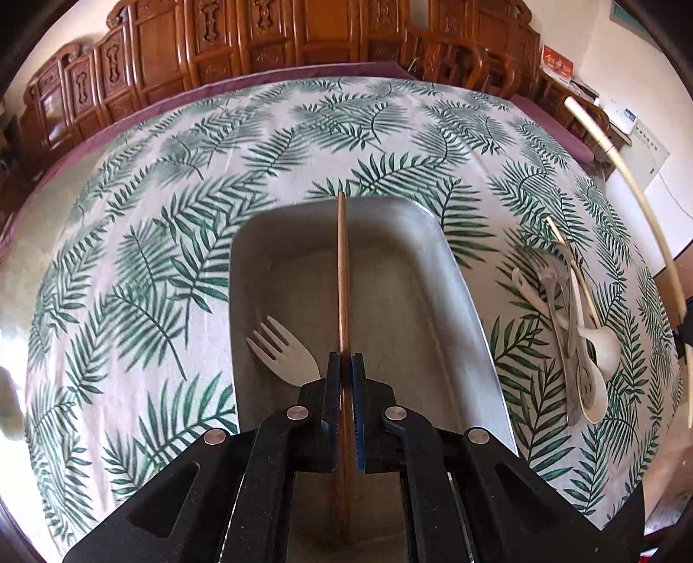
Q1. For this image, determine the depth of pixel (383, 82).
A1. Roughly 40.2 centimetres from the viewpoint.

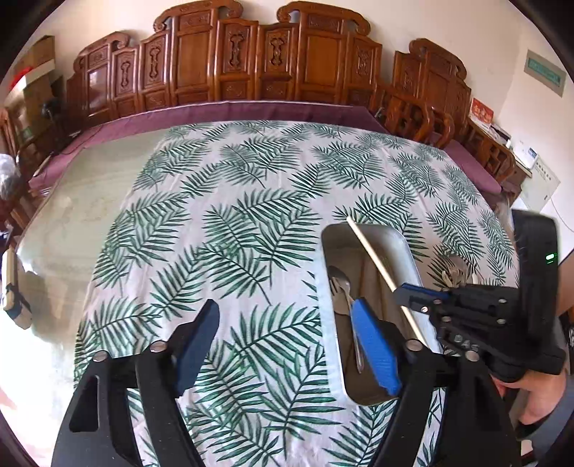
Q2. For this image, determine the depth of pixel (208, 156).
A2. Roughly 43.1 centimetres from the viewpoint.

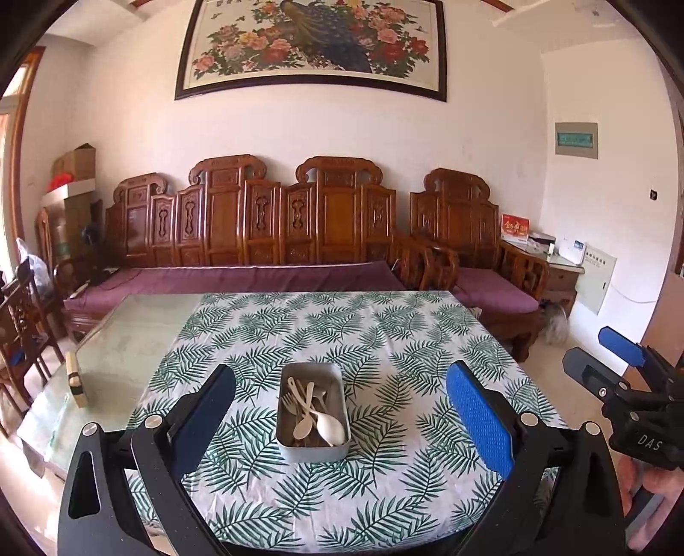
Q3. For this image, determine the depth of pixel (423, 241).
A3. Roughly 134.3 centimetres from the viewpoint.

